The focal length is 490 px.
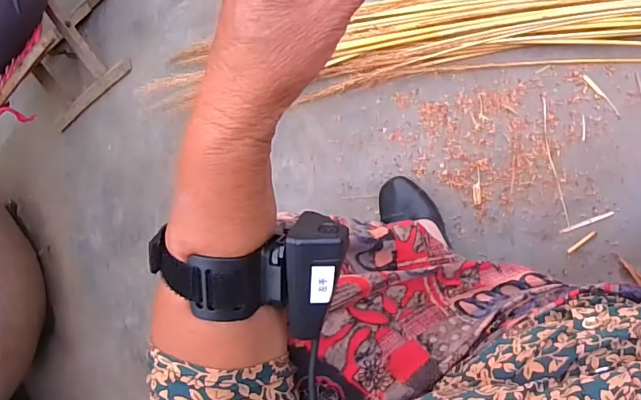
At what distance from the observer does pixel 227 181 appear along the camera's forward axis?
227mm

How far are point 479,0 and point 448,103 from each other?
6.28 inches

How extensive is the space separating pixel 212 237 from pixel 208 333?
0.186 feet

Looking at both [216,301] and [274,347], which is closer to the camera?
[216,301]

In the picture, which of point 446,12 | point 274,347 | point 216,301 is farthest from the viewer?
point 446,12

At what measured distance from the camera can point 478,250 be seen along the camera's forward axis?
26.75 inches

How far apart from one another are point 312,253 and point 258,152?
60 millimetres

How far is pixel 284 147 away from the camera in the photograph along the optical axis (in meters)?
0.801

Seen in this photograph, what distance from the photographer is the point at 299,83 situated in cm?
21.7

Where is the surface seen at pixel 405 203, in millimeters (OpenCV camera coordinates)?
(121, 6, 693)

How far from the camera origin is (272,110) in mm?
220

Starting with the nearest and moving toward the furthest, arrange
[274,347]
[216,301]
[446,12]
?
[216,301]
[274,347]
[446,12]

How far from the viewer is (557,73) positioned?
0.615m

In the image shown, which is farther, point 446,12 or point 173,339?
point 446,12

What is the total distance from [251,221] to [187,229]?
33mm

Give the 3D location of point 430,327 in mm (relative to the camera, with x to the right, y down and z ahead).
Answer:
(87, 106, 385)

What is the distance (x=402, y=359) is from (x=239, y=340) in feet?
0.514

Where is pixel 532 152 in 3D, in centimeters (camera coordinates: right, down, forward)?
(29.5, -6.6, 63.5)

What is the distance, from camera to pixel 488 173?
2.178 feet

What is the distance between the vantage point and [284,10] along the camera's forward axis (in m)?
0.196

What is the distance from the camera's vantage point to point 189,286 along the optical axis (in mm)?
247

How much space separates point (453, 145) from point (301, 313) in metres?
0.481
